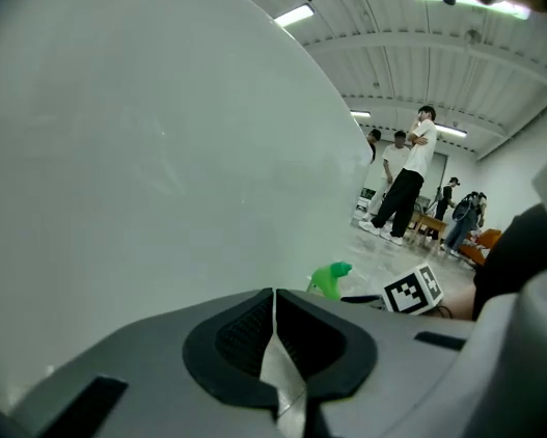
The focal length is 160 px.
Taking depth into account, what's the distance between the spot at pixel (337, 208) and the spot at pixel (368, 111)?
A) 253.7 cm
B) 451.0 cm
B)

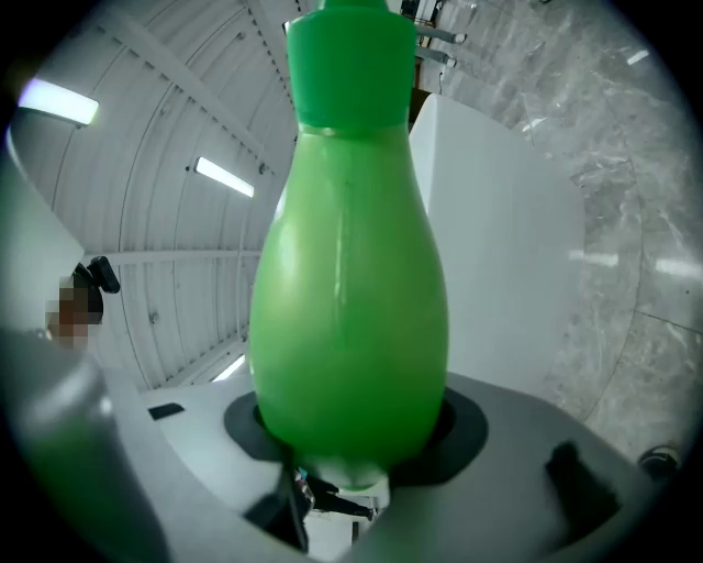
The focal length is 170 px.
Taking depth into account, what's the distance between the spot at pixel (266, 152) and the spot at pixel (222, 148)?
A) 125.6 cm
B) 80.5 cm
A)

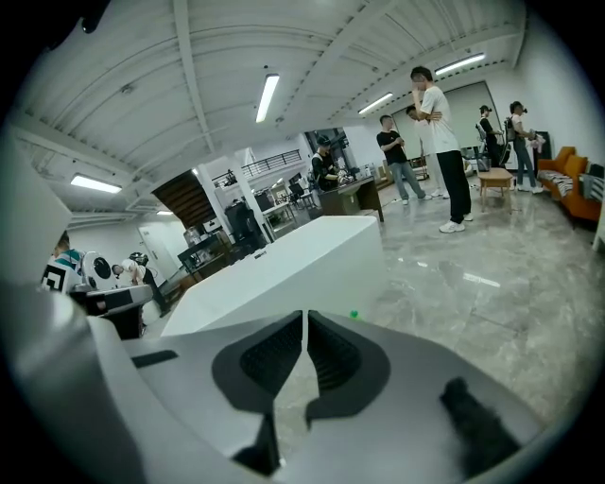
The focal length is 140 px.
Taking depth into account, what's the distance between the spot at pixel (245, 243) and the spot at pixel (323, 138)?
A) 137.9 cm
B) 625.0 cm
C) 1330.8 cm
D) 293.6 cm
D)

